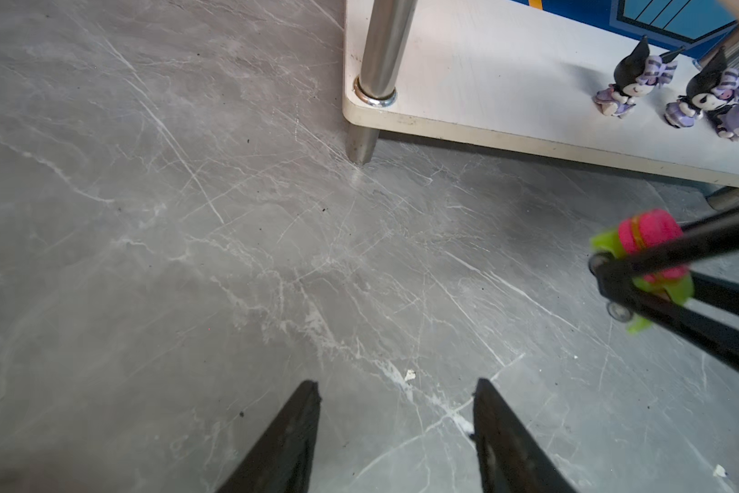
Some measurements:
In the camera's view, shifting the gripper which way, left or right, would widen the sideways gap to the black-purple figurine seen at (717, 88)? Left.
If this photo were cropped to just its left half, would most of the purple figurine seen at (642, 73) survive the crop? No.
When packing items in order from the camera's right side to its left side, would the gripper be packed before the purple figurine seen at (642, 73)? No.
